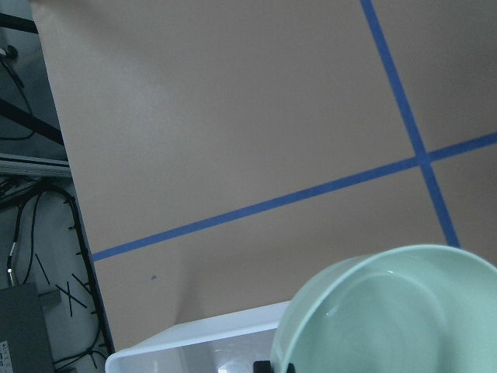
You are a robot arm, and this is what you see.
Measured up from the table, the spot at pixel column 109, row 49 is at 0.00 m.
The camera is 0.38 m above the table.
